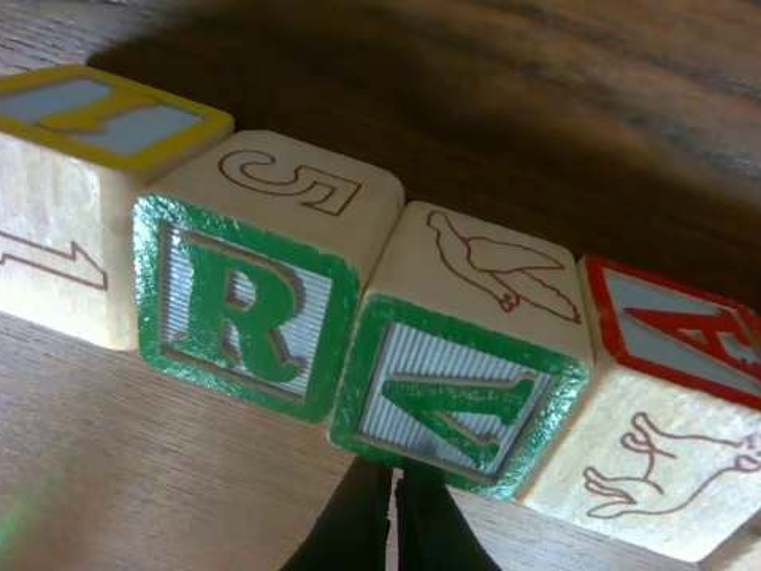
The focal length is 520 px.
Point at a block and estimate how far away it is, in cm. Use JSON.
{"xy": [51, 140], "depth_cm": 6.3}
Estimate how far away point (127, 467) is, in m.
0.148
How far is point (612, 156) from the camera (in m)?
0.078
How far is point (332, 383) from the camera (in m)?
0.070
